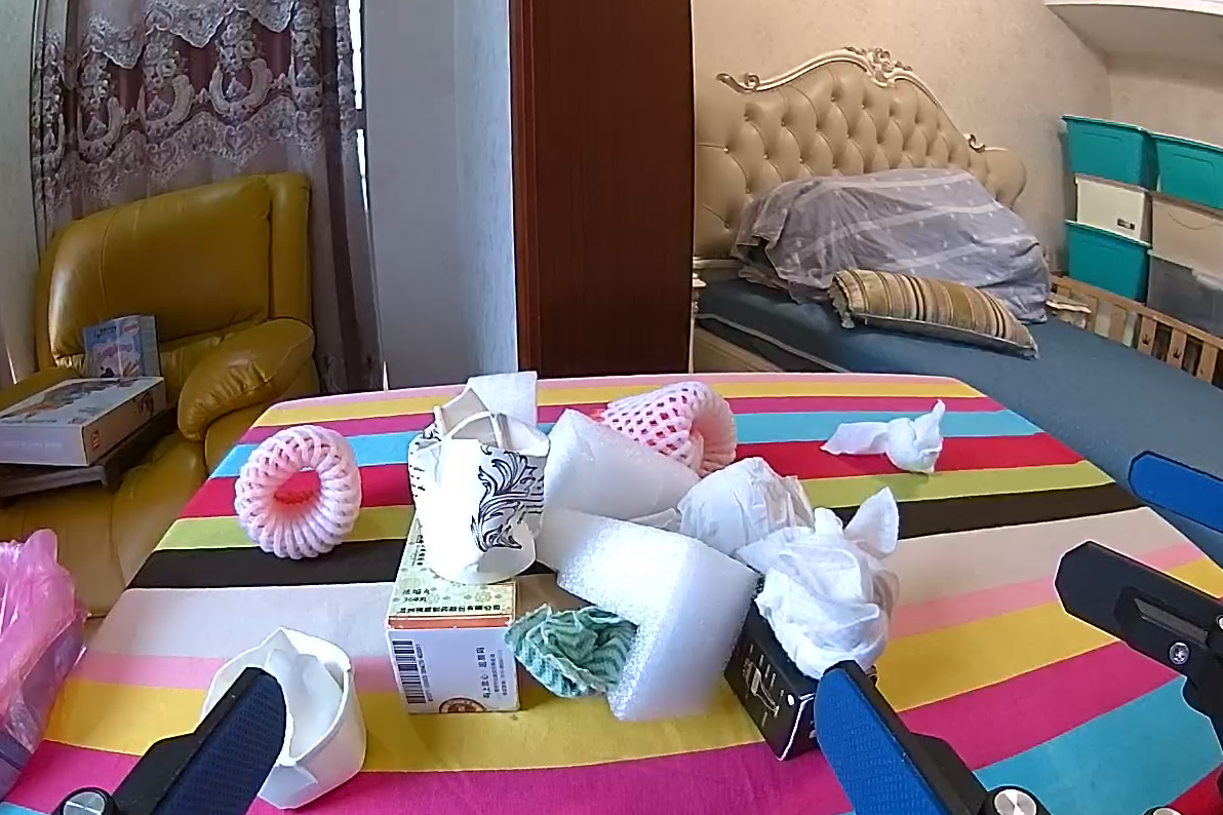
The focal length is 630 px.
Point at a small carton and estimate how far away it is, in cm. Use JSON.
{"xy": [451, 646], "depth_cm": 23.5}
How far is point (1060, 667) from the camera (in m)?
0.24
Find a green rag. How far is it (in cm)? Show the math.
Location: (575, 651)
Endpoints: (511, 626), (623, 668)
Span in pixels = sqrt((623 - 511)**2 + (668 - 626)**2) = 120 px
Actual span ~ 4.3 cm
Distance from the camera = focal length * actual span / span in pixels = 630 * 4.3 / 120 = 22.6 cm
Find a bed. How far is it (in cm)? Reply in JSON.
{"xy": [1062, 363], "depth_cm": 127.8}
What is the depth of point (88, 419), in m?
0.90
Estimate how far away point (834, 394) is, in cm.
59.1
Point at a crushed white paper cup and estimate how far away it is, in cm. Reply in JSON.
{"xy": [318, 733], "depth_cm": 20.9}
